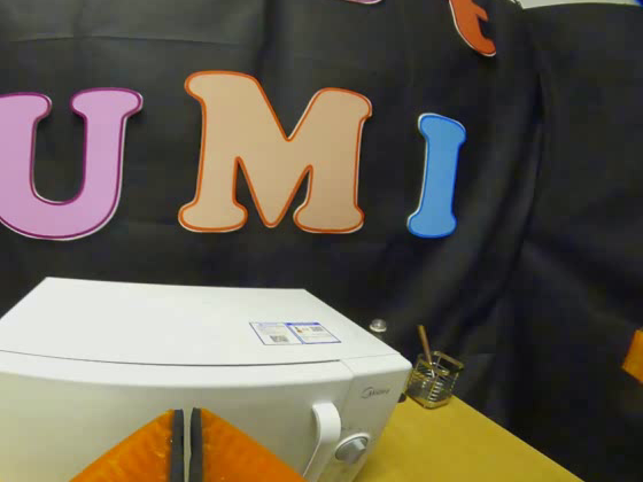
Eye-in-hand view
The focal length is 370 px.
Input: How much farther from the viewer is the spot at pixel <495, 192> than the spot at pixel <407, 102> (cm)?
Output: 12.3
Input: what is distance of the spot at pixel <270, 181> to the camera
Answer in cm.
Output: 60.6
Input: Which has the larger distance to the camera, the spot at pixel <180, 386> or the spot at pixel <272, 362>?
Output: spot at pixel <272, 362>
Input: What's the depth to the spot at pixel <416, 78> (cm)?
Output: 71.8
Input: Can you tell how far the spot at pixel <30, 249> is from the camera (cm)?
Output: 47.0
